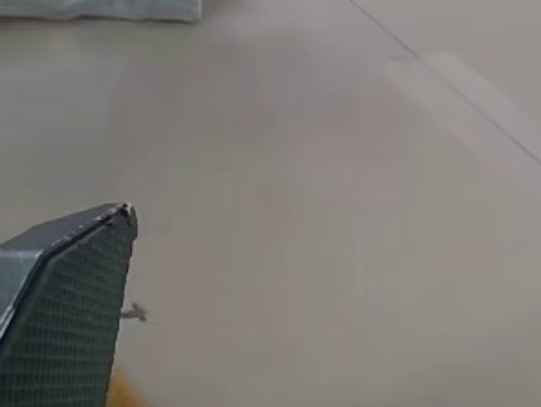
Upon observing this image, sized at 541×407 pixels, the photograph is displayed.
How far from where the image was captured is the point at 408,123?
339 mm

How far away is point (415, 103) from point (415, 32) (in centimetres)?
7.3

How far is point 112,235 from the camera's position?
0.315 feet

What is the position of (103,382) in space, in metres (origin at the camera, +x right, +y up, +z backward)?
(-0.021, -0.022, -0.093)

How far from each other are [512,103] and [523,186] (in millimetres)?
69

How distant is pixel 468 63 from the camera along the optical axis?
394 millimetres

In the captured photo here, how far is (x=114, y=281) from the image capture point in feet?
0.319

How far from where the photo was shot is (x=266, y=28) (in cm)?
37.5

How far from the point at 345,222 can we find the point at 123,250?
18.6 centimetres

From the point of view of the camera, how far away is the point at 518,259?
0.286 meters

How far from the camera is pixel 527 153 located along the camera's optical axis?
343mm

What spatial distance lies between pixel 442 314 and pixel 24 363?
0.674 ft

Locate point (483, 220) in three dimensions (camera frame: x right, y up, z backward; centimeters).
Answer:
(9.0, -0.7, -29.9)

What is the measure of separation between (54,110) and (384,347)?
15.8 cm

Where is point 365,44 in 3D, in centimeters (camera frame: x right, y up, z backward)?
(5.2, 8.6, -38.4)

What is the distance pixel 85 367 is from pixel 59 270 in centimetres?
1.4

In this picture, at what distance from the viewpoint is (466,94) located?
369mm

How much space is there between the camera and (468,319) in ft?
0.840
